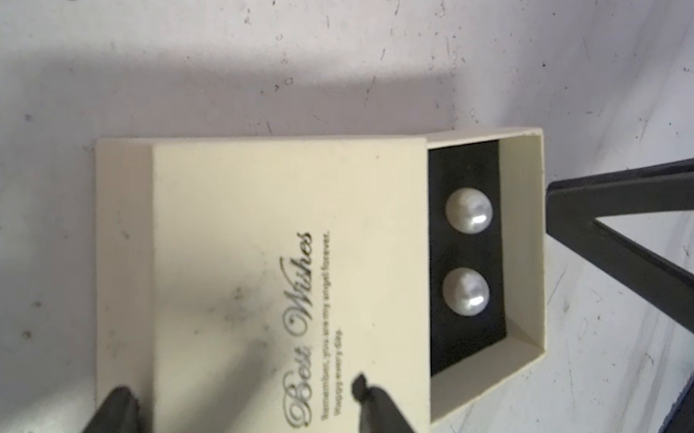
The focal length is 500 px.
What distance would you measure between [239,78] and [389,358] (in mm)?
79

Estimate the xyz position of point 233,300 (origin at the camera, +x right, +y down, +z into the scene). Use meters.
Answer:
(-0.024, 0.016, 0.105)

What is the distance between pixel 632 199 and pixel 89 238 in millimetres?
194

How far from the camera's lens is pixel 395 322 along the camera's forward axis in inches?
5.51

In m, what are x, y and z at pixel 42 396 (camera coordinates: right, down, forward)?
(-0.070, 0.039, 0.112)

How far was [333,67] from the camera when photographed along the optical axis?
15.8cm

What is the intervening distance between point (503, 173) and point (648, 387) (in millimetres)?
226

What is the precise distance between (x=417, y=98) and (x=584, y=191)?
7.9cm

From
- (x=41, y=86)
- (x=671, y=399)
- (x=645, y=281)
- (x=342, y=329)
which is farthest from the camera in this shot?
(x=671, y=399)

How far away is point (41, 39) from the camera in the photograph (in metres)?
0.098

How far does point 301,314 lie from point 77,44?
0.077 m

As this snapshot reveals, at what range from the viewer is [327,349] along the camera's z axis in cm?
12.4

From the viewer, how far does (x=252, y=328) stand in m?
0.109

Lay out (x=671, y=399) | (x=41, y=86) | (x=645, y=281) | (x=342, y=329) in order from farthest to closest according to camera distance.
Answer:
(x=671, y=399), (x=645, y=281), (x=342, y=329), (x=41, y=86)

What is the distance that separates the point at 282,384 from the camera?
116mm

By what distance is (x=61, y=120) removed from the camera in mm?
104

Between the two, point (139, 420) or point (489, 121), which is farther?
point (489, 121)

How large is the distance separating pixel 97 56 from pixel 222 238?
5.1 centimetres

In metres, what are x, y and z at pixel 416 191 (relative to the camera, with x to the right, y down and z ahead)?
(0.017, -0.007, 0.140)

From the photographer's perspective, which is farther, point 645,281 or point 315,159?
point 645,281

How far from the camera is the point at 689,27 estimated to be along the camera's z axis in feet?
1.231

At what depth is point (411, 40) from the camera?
0.182 metres
